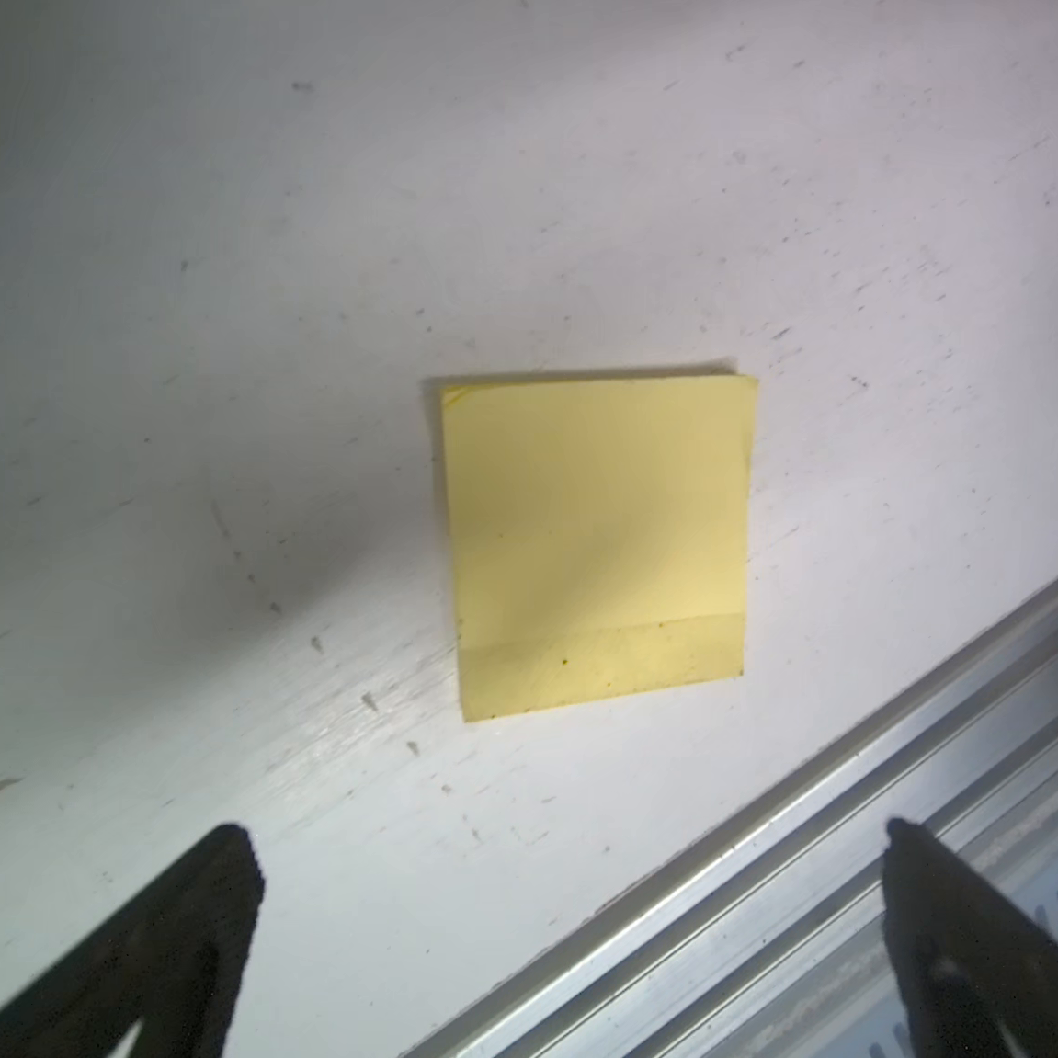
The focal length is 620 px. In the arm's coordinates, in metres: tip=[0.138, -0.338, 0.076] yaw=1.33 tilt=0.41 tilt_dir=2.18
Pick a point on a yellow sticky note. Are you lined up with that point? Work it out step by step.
Yellow sticky note: at (596, 473)
Going straight down, the gripper lands at: (516, 680)
Offset right in the image: about 0.020 m
Offset up in the image: about 0.048 m
Image right, in the arm's axes = (cos(yaw), sin(yaw)) = (cos(1.33), sin(1.33)) = (0.238, 0.971)
Image up, in the arm's axes = (-sin(yaw), cos(yaw)) = (-0.971, 0.238)
Move = offset right * image right + offset up * image up = 0.020 * (0.238, 0.971) + 0.048 * (-0.971, 0.238) = (-0.042, 0.031) m
Goal = tip + move = (0.138, -0.338) + (-0.042, 0.031) = (0.096, -0.307) m
Length of the move = sqrt((-0.042)^2 + 0.031^2) = 0.052 m
Lined up (within 0.02 m)? 0.052 >= 0.02, so no
